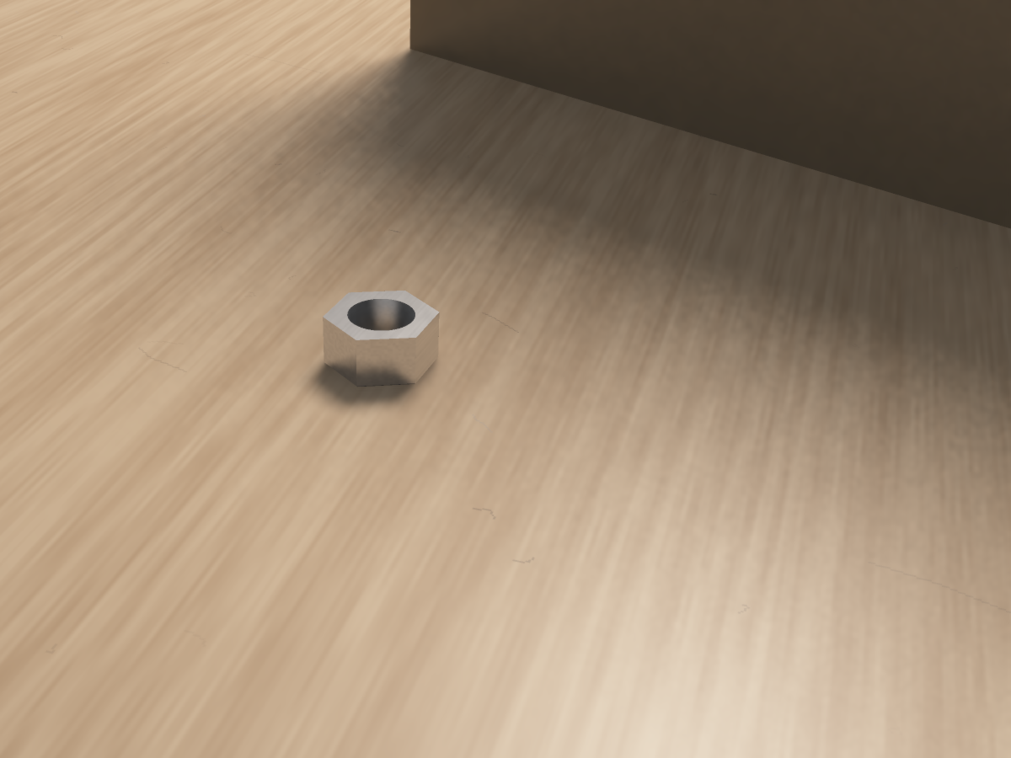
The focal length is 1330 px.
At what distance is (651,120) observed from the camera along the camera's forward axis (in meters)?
0.383

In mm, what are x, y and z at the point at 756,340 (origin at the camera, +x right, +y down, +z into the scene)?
(52, -8, 272)

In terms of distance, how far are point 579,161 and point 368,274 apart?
88mm

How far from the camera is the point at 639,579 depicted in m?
0.204

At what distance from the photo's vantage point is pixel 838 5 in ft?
1.097

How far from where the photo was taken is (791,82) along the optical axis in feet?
1.150

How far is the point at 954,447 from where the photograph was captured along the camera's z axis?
0.790ft

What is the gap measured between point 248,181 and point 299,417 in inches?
4.38

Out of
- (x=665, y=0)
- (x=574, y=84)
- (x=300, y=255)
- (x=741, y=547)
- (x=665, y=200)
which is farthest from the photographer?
(x=574, y=84)

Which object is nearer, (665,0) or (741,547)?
(741,547)

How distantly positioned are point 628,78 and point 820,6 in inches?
2.52

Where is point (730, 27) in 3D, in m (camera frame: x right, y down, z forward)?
(0.060, -0.094, 0.356)

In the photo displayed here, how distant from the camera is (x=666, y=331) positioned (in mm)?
274

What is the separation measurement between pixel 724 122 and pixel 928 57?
2.40 inches

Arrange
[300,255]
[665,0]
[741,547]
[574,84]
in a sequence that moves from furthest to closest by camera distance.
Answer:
1. [574,84]
2. [665,0]
3. [300,255]
4. [741,547]

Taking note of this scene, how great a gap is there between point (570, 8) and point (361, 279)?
5.52 inches

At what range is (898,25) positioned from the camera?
0.327 m

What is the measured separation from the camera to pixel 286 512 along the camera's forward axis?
0.215m

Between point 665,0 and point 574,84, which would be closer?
point 665,0

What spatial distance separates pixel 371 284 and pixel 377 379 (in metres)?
0.043

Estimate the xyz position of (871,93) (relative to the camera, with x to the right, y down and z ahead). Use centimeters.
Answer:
(9.3, -7.3, 33.8)

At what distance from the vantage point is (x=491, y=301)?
28.2cm

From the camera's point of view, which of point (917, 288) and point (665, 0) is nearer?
point (917, 288)
